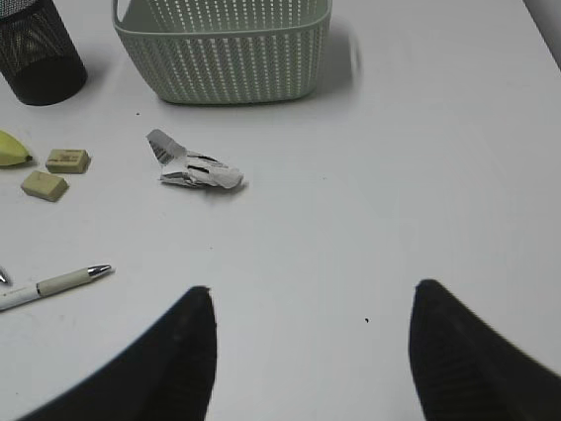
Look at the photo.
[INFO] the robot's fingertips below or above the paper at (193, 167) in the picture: below
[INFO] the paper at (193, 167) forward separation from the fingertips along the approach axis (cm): 31.8
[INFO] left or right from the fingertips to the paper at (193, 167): left
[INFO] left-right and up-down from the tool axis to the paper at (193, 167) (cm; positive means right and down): [-10.2, 6.7]
